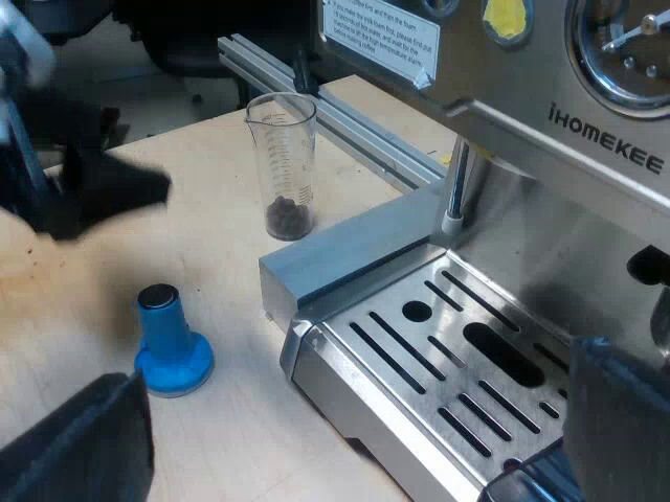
### From where this photo was taken, how far away is the blue tamper at pixel (168, 345)? Measure in cm.
Roughly 40.5 cm

### The espresso machine at pixel (544, 136) — depth? Measure in cm.
Roughly 20.1 cm

### Which of the two, point (650, 38) or point (578, 164), is further from the camera?
Point (578, 164)

### Camera distance of point (247, 343)? Measure in cm.
Roughly 45.6 cm

### Please determine how far apart point (650, 38) and the blue tamper at pixel (168, 345) are. Measure in cm.
Roughly 32.5 cm

### How far is point (228, 105) from where the picture was taken? Measure in cm.
Roughly 226.3 cm

### Could you estimate how far point (270, 117) is from the camera? Measure in cm.
Roughly 50.7 cm

### I want to know how far point (604, 351) is from the camera. Measure in cm.
Roughly 9.9 cm

